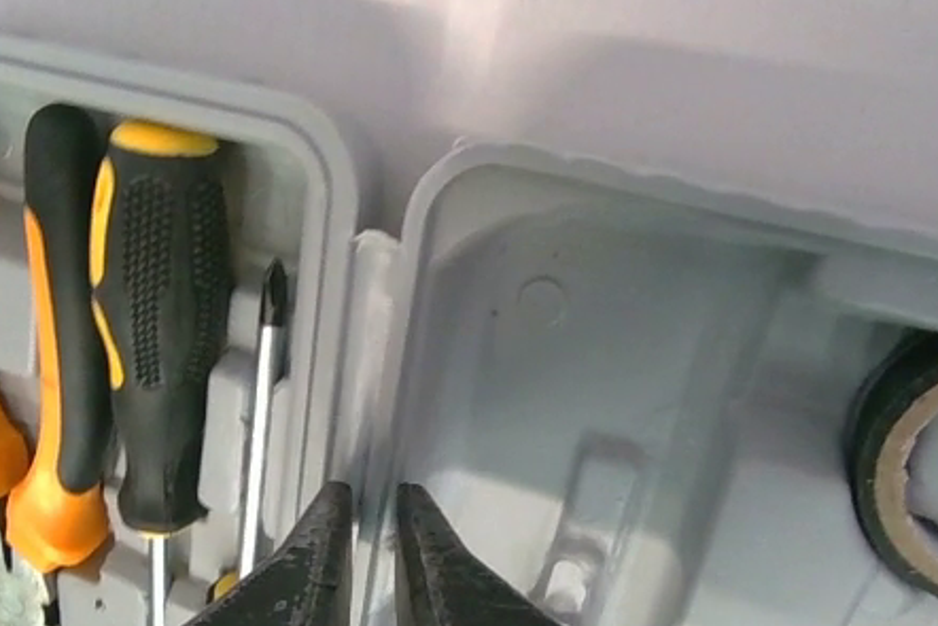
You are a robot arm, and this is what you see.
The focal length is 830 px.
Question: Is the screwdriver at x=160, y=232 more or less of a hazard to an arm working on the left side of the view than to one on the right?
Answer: more

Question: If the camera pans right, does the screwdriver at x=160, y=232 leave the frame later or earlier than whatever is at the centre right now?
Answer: earlier

